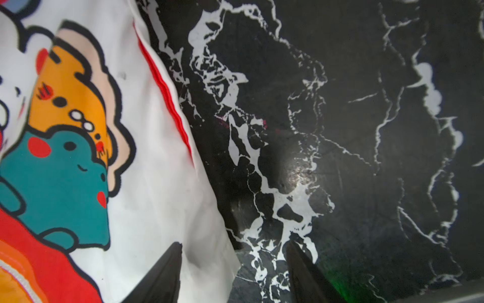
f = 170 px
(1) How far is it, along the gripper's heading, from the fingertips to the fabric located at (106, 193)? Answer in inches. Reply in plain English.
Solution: Projected onto the approach axis, the distance from the fingertips to the fabric located at (106, 193) comes to 0.5 inches.
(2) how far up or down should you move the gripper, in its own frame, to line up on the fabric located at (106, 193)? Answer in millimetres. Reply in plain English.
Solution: The up/down move of the end effector in its own frame that lines it up with the fabric located at (106, 193) is 27 millimetres up.
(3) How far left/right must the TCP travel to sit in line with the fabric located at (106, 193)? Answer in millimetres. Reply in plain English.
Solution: The arm's lateral step to align the jaws with the fabric located at (106, 193) is 73 millimetres to the left.
